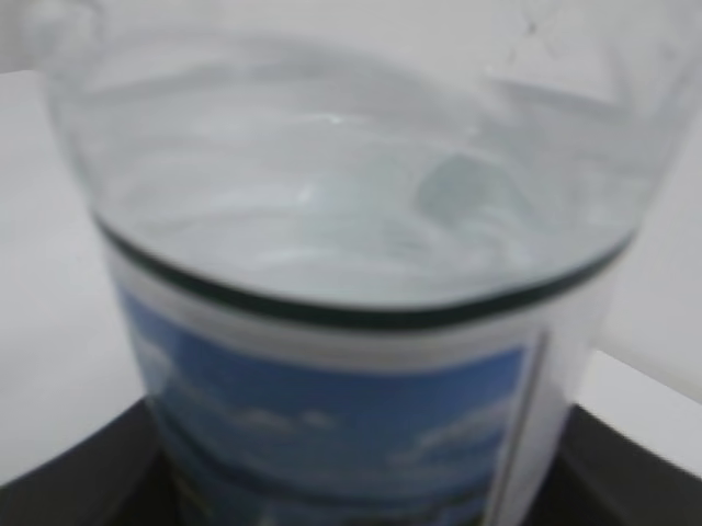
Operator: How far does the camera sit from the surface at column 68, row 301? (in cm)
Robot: 42.1
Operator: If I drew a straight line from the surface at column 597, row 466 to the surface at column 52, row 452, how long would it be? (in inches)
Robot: 13.1
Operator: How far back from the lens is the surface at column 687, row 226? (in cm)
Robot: 37.1
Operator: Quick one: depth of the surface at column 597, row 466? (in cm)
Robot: 7.0
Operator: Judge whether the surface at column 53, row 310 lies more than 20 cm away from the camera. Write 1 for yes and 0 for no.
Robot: 1
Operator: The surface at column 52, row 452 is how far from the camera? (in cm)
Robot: 31.4
